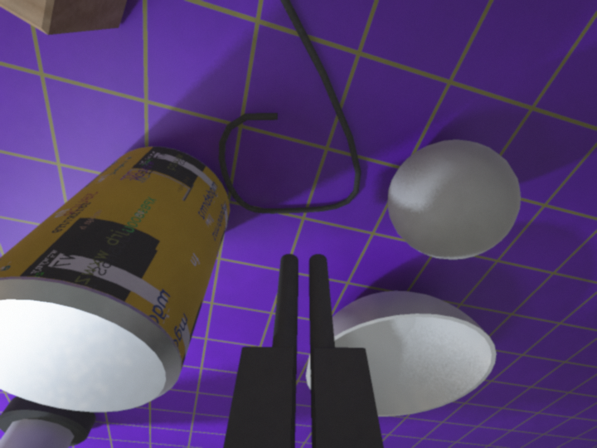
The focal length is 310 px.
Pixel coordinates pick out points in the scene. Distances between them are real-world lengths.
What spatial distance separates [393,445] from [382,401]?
0.706 feet

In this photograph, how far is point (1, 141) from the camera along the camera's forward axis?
0.17 metres

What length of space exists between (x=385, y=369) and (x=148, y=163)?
25.6cm

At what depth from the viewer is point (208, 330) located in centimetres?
27.0

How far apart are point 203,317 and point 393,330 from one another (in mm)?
163

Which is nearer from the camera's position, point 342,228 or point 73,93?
point 73,93

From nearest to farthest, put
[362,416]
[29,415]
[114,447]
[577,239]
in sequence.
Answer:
[362,416] < [577,239] < [29,415] < [114,447]

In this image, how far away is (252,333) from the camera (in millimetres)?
272

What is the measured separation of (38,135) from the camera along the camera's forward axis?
0.17 m

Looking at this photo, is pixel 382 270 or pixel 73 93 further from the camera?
pixel 382 270

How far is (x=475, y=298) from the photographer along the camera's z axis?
0.817 ft

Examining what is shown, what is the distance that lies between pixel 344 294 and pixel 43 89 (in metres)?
0.23

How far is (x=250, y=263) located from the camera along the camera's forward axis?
0.738 ft

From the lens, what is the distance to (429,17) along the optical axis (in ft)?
0.46

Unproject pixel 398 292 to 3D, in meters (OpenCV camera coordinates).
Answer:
(0.070, 0.048, 0.215)

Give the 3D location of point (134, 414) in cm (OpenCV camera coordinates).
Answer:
(-19.1, 22.2, 35.8)

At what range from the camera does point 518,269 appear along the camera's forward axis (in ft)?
0.76
